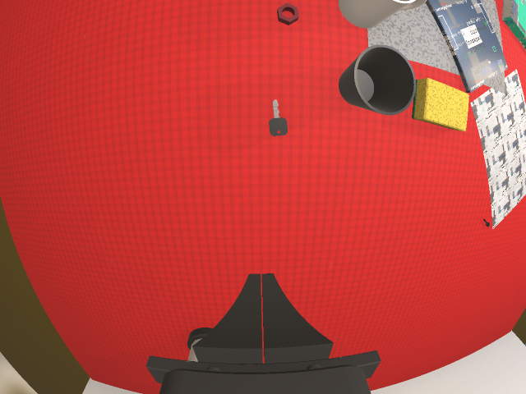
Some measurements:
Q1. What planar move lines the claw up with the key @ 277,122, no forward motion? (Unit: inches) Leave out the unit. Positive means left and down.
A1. [-0.9, -2.7]

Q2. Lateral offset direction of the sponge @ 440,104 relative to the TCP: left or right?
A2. right

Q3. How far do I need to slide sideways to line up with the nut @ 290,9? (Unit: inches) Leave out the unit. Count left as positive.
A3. -1.6

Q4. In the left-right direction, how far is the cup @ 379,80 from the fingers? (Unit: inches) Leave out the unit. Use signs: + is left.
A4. -6.3

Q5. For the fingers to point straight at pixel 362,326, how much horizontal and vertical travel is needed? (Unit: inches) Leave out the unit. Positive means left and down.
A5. [-8.4, 12.7]

